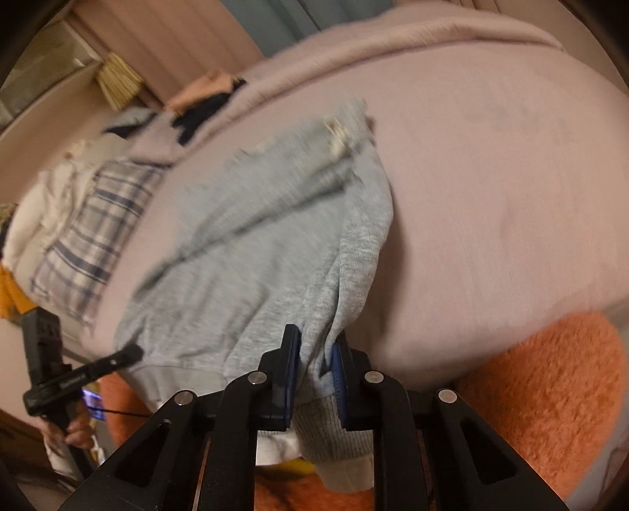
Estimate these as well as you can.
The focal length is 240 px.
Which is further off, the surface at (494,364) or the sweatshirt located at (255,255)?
the sweatshirt located at (255,255)

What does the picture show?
A black gripper holds part of a grey garment that is draped over the edge of a bed with pink bedding.

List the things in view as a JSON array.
["grey sweatshirt", "bed with pink bedding", "plaid pillow", "fuzzy orange item", "black gripper jaws", "second black gripper device", "hand", "curtains"]

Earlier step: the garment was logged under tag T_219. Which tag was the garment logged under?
The garment was logged under tag T_219.

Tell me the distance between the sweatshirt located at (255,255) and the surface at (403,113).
279mm

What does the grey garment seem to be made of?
It seems to be made of soft knit fabric.

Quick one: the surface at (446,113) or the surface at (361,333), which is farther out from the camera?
the surface at (446,113)

